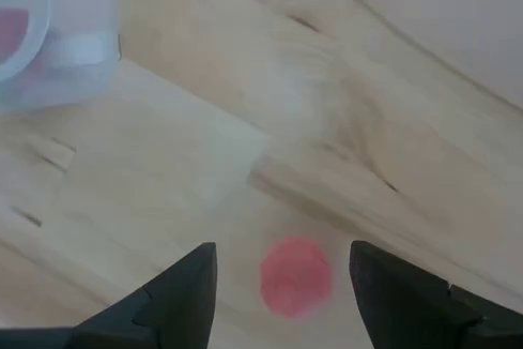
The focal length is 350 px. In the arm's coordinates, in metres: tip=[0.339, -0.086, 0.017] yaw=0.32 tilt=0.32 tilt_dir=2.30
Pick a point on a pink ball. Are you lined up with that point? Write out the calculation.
Pink ball: pixel (294, 268)
Going straight down, the gripper lands at: (288, 233)
Offset right in the image ≈ 0.003 m
Offset up in the image ≈ -0.014 m
Image right, in the arm's axes = (cos(yaw), sin(yaw)) = (cos(0.32), sin(0.32)) = (0.949, 0.315)
Image up, in the arm's axes = (-sin(yaw), cos(yaw)) = (-0.315, 0.949)
Move = offset right * image right + offset up * image up = 0.003 * (0.949, 0.315) + (-0.014) * (-0.315, 0.949) = (0.007, -0.012) m
Goal = tip + move = (0.339, -0.086) + (0.007, -0.012) = (0.346, -0.098) m
Length of the move = sqrt(0.007^2 + (-0.012)^2) = 0.014 m
Lined up (within 0.02 m)? 0.014 < 0.02, so yes
